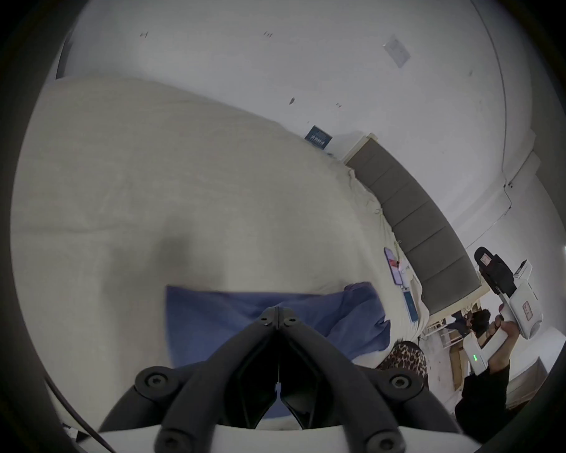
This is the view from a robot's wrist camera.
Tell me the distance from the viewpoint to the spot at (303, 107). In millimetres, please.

931 mm.

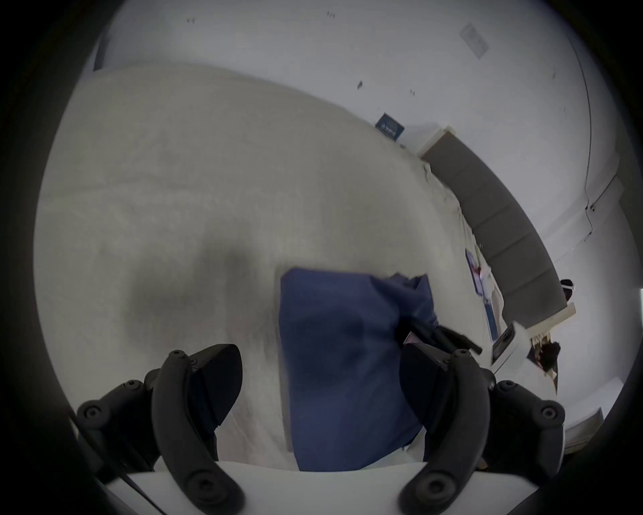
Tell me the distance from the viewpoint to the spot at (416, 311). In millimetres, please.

199 mm.

